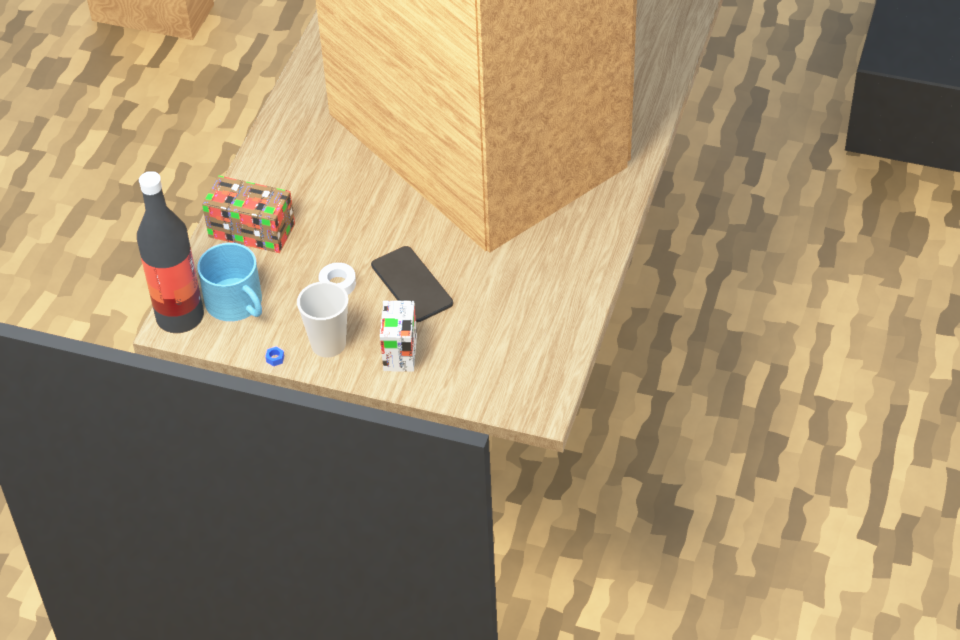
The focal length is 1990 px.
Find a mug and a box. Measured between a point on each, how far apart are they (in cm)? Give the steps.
Mug: at (230, 282), depth ≈ 314.5 cm
Box: at (249, 214), depth ≈ 313.9 cm
Gap across the image ≈ 11.2 cm
Depth gap = 314.5 - 313.9 = 0.6 cm
Total distance = √(gap across the image² + depth gap²) = √(11.2² + 0.6²) = 11.2 cm
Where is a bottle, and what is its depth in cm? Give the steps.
Location: (168, 262)
Edge pixels: (141, 258), (190, 246)
Size in pixels = √((190 - 141)² + (258 - 246)²) = 50 px
True size ≈ 7.6 cm
Depth = focal length · true size / size in pixels = 1990 · 7.6 / 50 = 302.5 cm
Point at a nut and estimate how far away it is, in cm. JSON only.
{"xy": [272, 353], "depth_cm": 304.5}
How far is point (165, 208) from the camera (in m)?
2.921
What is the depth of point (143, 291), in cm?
403.0
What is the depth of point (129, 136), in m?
4.327
